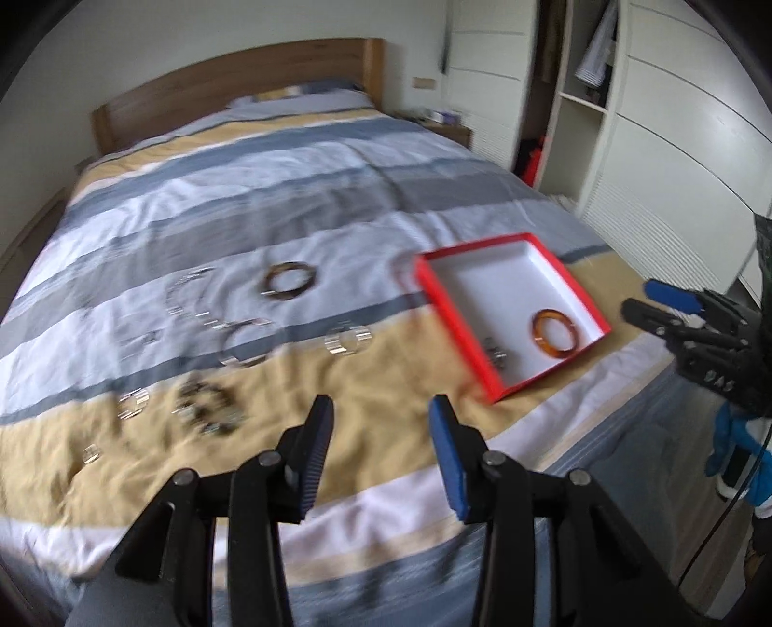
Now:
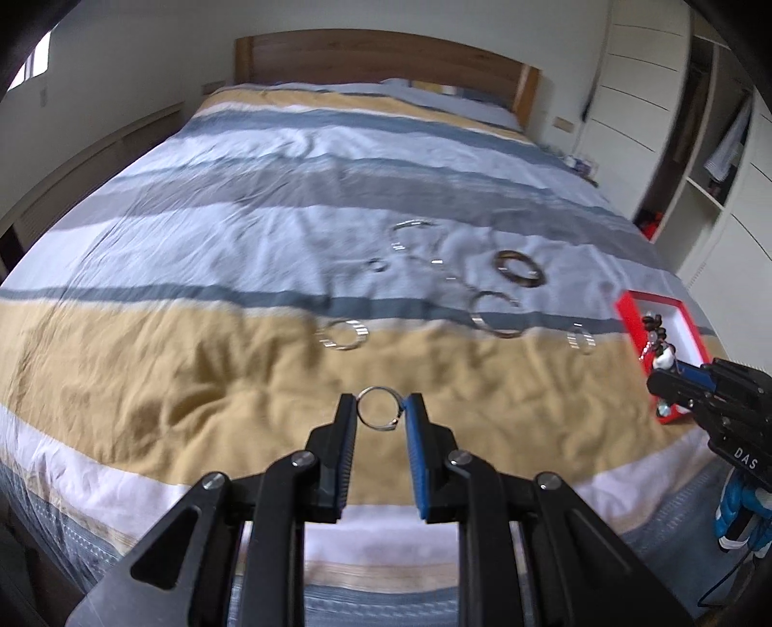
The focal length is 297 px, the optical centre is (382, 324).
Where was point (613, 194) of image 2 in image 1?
[487, 135]
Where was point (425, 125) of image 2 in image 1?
[259, 141]
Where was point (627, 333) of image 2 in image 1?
[428, 305]
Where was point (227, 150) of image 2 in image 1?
[86, 244]
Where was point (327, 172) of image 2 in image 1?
[143, 247]
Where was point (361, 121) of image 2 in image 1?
[198, 163]
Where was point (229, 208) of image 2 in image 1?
[77, 315]
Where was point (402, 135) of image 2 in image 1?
[227, 166]
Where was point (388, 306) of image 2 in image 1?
[155, 372]
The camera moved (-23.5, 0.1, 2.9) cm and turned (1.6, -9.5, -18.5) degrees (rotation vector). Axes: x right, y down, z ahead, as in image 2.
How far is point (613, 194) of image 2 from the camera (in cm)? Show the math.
In image 1: (487, 135)
Lens distortion: too large to triangulate
Depth by eye ≈ 127.6 cm
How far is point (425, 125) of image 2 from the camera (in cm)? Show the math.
In image 1: (259, 141)
Lens distortion: too large to triangulate
Depth by eye ≈ 94.0 cm
